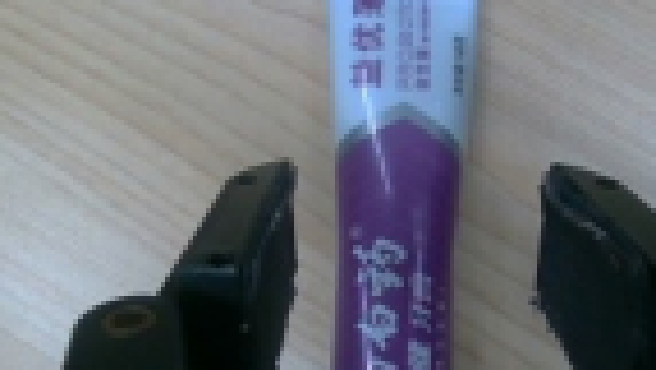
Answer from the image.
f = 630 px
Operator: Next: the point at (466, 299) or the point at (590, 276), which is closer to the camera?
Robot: the point at (590, 276)
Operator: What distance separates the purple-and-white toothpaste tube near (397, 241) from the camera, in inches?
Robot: around 5.8 inches
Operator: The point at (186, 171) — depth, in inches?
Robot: around 7.0 inches
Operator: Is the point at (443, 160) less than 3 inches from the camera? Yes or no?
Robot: no
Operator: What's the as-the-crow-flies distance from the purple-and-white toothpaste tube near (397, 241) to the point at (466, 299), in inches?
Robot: around 1.4 inches
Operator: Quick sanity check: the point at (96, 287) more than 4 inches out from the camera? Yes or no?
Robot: yes
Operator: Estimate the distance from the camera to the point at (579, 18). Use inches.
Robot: around 6.9 inches
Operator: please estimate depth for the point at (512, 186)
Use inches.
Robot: around 6.8 inches
